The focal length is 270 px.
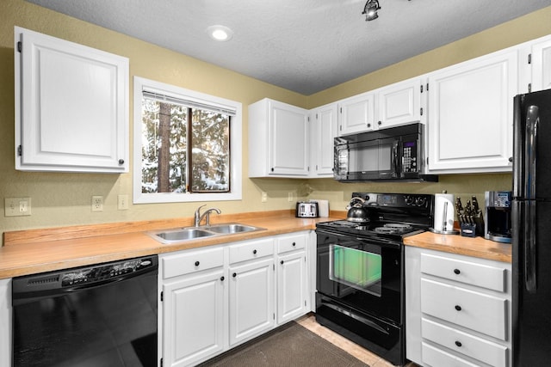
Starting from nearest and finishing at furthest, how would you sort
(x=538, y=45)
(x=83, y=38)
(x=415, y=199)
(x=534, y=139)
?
1. (x=534, y=139)
2. (x=538, y=45)
3. (x=83, y=38)
4. (x=415, y=199)

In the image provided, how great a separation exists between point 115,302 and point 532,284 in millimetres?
2049

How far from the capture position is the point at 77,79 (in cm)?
171

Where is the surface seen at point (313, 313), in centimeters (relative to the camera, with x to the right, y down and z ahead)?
(38, 128, 268)

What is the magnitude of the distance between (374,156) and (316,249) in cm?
102

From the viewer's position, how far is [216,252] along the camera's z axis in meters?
1.94

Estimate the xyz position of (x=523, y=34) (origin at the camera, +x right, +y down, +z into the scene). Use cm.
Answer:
(181, -109, 198)

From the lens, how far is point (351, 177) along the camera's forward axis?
2668 mm

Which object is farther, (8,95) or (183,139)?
(183,139)

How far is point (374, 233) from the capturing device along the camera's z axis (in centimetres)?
207

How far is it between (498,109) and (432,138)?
17.1 inches

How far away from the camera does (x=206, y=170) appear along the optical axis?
274 cm

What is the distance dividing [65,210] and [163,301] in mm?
982

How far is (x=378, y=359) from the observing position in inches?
78.9

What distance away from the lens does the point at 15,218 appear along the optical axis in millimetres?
1752

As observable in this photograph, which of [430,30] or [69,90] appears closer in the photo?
[69,90]

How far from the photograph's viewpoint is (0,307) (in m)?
1.23

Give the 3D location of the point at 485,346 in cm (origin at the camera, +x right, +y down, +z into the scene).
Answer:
(122, 95, 158)

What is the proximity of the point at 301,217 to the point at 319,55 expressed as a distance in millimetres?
1712

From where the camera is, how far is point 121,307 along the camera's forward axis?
1530 millimetres

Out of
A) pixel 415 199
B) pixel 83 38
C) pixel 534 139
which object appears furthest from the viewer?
pixel 415 199

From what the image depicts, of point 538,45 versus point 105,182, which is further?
point 105,182

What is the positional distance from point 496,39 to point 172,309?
3065 mm
